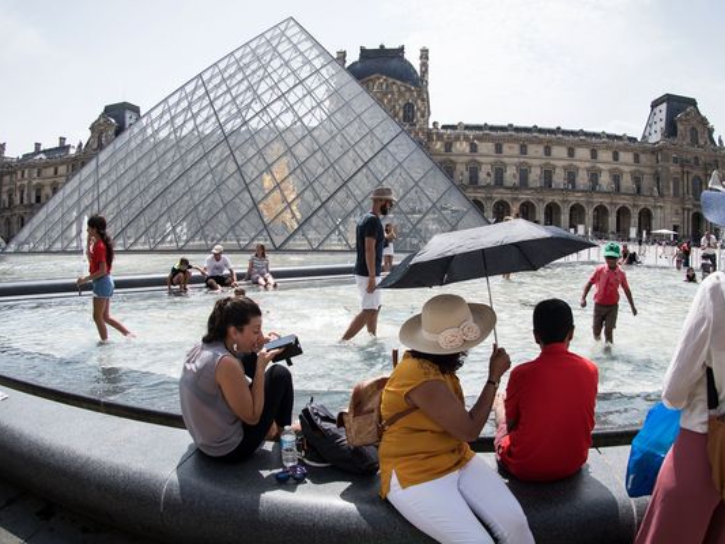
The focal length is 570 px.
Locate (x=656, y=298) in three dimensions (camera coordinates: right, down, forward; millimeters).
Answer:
(4466, 403, 8724)

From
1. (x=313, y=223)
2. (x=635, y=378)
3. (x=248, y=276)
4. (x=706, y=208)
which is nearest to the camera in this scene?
(x=706, y=208)

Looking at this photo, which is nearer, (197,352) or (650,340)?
(197,352)

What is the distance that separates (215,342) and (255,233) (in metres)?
12.8

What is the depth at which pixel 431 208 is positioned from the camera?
48.6ft

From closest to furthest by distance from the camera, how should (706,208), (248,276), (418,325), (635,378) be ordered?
(706,208) < (418,325) < (635,378) < (248,276)

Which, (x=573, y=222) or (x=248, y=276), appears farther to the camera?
(x=573, y=222)

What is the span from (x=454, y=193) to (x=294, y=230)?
171 inches

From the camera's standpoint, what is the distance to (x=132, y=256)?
16523mm

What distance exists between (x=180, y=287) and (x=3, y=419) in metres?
6.07

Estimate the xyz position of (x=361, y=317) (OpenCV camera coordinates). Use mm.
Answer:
(-11, 370, 4664)

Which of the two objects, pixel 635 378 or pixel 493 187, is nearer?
pixel 635 378

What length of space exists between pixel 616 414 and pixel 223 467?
1.85m

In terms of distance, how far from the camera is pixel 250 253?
15777 millimetres

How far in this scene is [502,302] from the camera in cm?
749

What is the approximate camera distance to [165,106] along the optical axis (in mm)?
19413

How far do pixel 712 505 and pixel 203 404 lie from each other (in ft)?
5.18

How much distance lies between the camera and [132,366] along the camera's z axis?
397 centimetres

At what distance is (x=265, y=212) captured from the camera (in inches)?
582

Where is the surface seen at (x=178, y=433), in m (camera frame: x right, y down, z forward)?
(-0.76, 0.66, 2.36)

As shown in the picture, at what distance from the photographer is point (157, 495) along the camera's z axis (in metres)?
1.95

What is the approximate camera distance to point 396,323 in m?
5.90

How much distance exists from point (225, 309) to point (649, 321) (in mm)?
5546
